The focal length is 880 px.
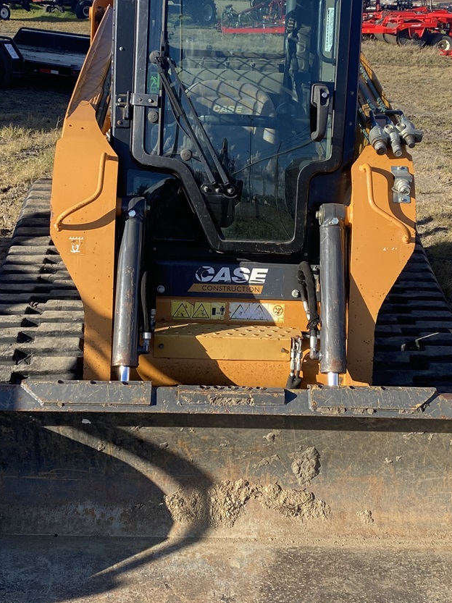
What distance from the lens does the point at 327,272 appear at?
3862mm

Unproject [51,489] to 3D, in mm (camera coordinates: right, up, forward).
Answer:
(-699, -749, 3593)

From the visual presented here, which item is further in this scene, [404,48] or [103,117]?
[404,48]

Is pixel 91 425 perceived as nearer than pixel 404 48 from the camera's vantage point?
Yes

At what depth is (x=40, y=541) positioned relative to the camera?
352 cm

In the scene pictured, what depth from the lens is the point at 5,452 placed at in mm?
3579

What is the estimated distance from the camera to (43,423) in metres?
3.53

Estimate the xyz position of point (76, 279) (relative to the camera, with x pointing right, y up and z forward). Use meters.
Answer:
(-0.66, 0.10, 3.88)

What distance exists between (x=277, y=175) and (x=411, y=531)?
1691 mm

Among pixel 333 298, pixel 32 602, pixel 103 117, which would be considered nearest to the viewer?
pixel 32 602

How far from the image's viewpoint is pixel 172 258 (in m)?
4.24

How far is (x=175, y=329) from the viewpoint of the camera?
413 centimetres

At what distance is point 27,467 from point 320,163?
1.89 m

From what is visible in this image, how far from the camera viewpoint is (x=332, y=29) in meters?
4.12

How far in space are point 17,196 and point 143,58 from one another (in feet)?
16.6

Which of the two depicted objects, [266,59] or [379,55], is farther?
[379,55]

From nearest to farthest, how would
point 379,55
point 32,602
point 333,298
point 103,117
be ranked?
point 32,602 < point 333,298 < point 103,117 < point 379,55

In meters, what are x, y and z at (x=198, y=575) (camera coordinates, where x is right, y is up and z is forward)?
(-0.10, -1.01, 3.36)

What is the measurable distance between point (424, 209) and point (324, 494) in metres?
5.65

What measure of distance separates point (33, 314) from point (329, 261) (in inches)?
66.4

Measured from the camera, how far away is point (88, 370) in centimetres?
407

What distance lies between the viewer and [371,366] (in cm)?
406

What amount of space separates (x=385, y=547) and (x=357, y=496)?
0.22 meters
